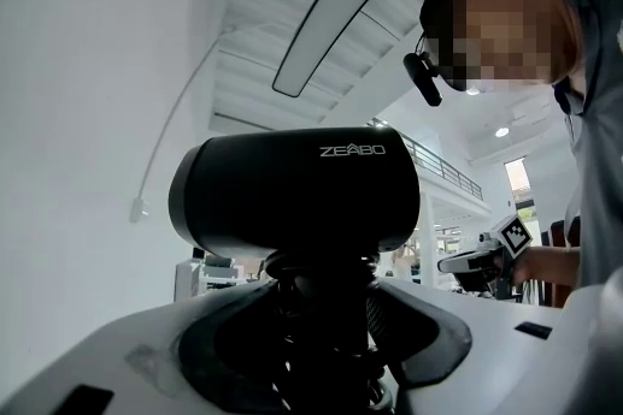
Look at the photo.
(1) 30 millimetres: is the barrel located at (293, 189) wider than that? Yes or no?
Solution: Yes.
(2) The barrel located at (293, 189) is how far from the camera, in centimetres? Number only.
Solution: 9.0
